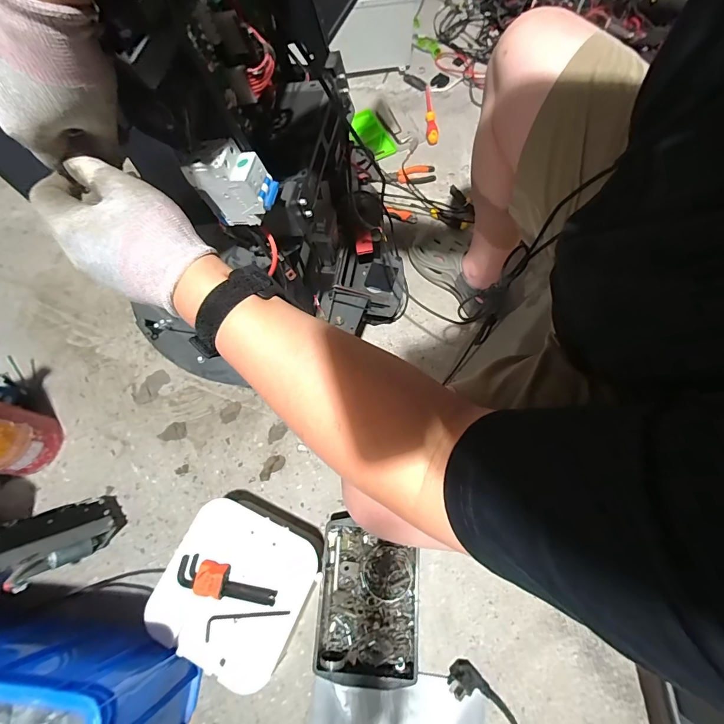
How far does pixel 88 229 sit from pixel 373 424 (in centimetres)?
24.3

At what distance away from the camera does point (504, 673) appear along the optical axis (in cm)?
68.9

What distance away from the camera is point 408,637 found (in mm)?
671

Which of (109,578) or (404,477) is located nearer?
(404,477)

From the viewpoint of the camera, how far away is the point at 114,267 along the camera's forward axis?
0.937 ft

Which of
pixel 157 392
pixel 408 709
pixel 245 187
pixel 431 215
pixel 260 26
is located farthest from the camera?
pixel 431 215

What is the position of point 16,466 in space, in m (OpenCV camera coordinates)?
(-0.709, 0.215, 0.790)

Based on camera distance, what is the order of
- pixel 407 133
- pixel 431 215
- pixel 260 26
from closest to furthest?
pixel 260 26
pixel 431 215
pixel 407 133

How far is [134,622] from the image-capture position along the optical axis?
0.710m

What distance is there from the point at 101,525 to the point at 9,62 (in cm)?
76.8

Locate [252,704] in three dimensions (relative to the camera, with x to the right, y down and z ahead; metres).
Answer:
(-0.198, 0.617, 0.695)

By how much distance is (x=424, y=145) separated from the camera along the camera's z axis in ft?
3.678

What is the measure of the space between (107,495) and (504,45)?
105.7cm

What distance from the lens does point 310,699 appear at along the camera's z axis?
68.7cm

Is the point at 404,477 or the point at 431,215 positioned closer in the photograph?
the point at 404,477

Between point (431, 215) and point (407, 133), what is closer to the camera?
point (431, 215)

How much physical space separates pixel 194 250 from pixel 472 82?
4.257 ft

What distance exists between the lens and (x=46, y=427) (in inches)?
32.87

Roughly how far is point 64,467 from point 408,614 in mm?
785

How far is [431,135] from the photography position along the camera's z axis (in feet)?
3.672

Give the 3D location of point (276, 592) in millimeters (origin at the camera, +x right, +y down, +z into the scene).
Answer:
(-145, 390, 651)

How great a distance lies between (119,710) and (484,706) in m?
0.581

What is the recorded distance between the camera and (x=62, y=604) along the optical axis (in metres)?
0.742
